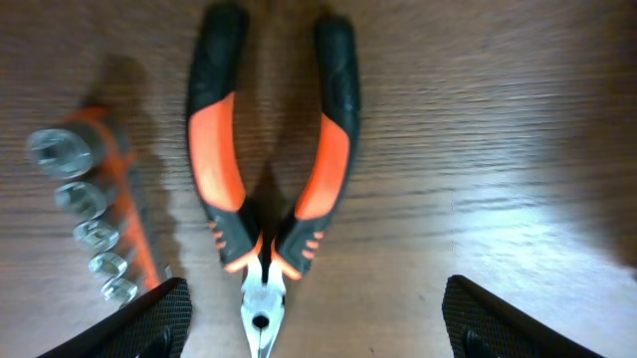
Which way and how far, horizontally and vertically, to line the fingers up with the orange-handled pliers? (in millimeters) A rough figure will do.
29 to the left; 9 up

Find the distance between the orange-handled pliers and the camera. (in millimeters) A rough figure will do. Digits only.
112

